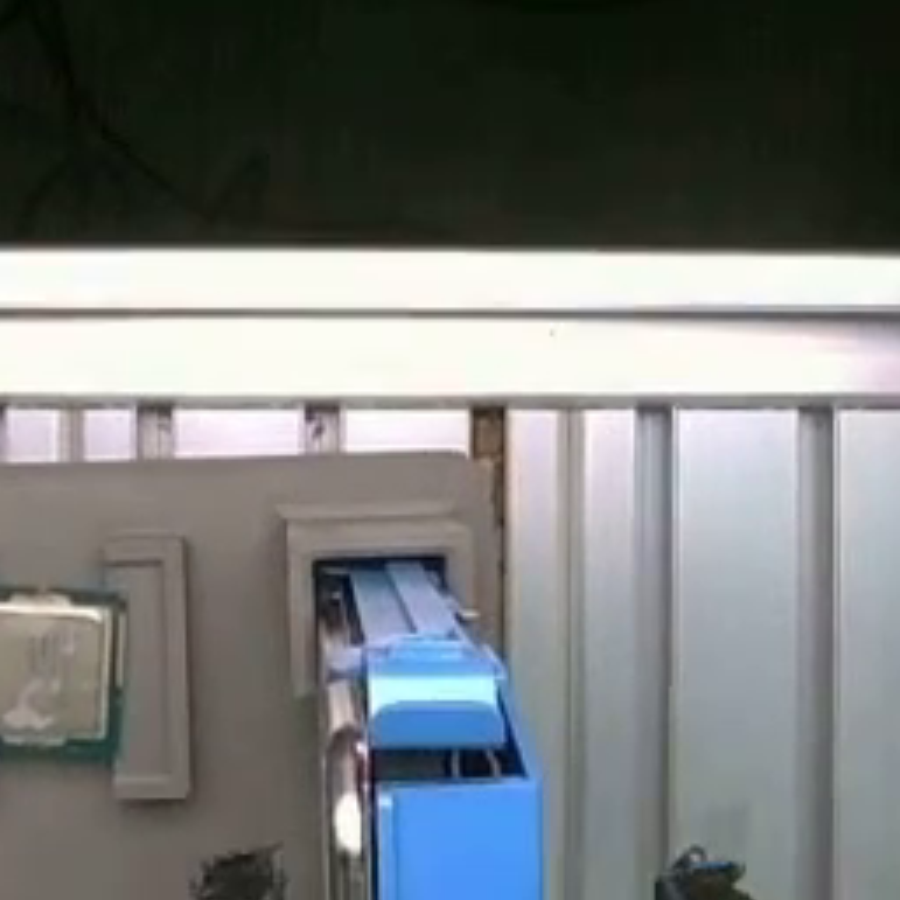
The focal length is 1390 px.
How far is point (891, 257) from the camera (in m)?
0.33
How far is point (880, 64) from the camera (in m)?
1.16
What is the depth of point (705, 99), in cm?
114.7
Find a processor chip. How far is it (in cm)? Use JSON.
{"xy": [40, 663], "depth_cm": 30.5}
